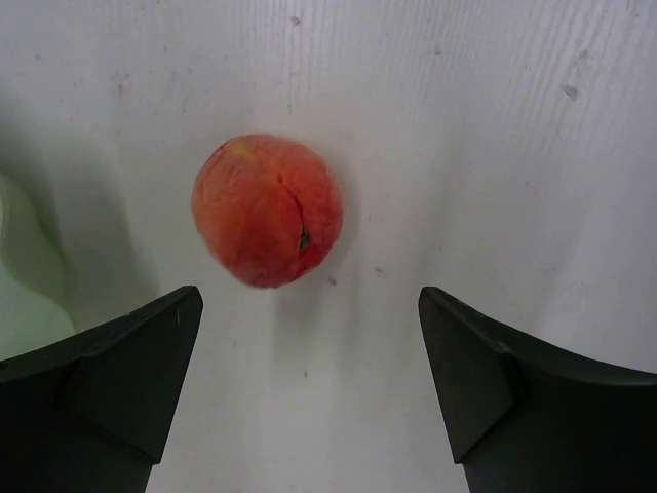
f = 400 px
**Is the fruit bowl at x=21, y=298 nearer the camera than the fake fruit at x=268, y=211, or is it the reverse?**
The fake fruit.

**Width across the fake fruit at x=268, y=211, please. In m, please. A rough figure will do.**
About 0.06 metres.

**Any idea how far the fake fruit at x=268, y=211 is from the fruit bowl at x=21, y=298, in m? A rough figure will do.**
About 0.12 metres.

